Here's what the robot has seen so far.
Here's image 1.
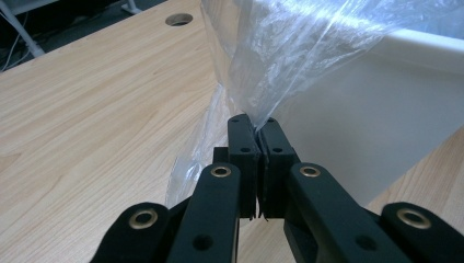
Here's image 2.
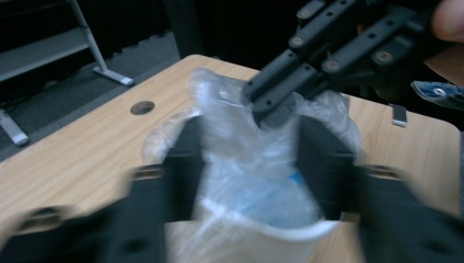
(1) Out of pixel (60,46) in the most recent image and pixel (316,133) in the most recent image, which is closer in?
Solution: pixel (316,133) in the most recent image
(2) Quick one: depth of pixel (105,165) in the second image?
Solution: approximately 0.372 meters
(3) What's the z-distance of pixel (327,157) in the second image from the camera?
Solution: approximately 0.074 meters
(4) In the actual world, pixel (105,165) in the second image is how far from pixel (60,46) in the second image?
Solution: approximately 1.859 meters
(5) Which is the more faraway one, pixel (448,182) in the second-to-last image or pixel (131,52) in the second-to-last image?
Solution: pixel (131,52) in the second-to-last image
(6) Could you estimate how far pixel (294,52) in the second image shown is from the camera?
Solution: approximately 0.141 meters
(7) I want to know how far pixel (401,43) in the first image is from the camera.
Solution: approximately 0.087 meters
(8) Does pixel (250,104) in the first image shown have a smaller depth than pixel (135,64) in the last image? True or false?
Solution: true
